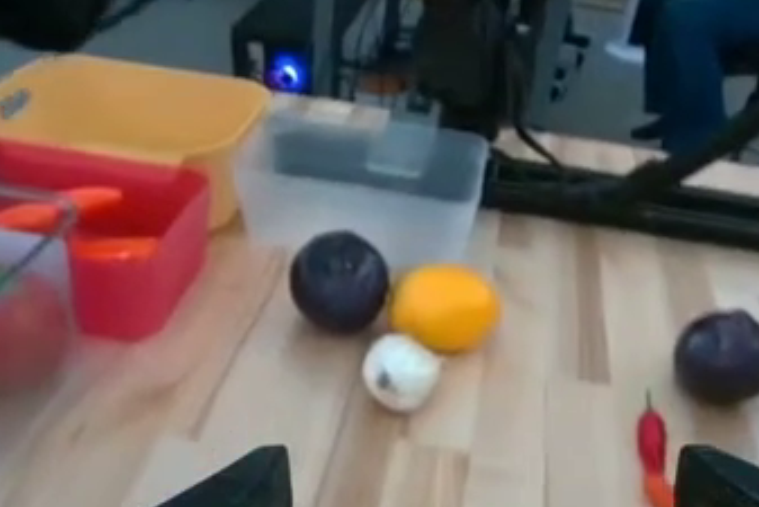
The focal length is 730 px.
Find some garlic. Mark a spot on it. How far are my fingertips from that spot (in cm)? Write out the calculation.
Where the fingertips would meet: at (484, 484), depth ≈ 11.0 cm
Garlic: at (397, 370), depth ≈ 43.0 cm
Ahead = object depth − fingertip depth = 43.0 − 11.0 = 32.0 cm
Right of the fingertips ≈ -2.2 cm
Down from the fingertips ≈ -1.1 cm
Distance = √(ahead² + right² + down²) = √(32.0² + (-2.2)² + (-1.1)²) = 32.1 cm
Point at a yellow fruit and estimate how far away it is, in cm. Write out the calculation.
Location: (442, 300)
Opposite edges: (390, 309), (498, 309)
Apparent size = 498 − 390 = 108 px
Actual size ≈ 7.1 cm
Depth = focal length × actual size / apparent size = 730 × 7.1 / 108 = 48.0 cm
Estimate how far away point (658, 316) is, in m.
0.553
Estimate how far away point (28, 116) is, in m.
0.593
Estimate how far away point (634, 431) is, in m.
0.455
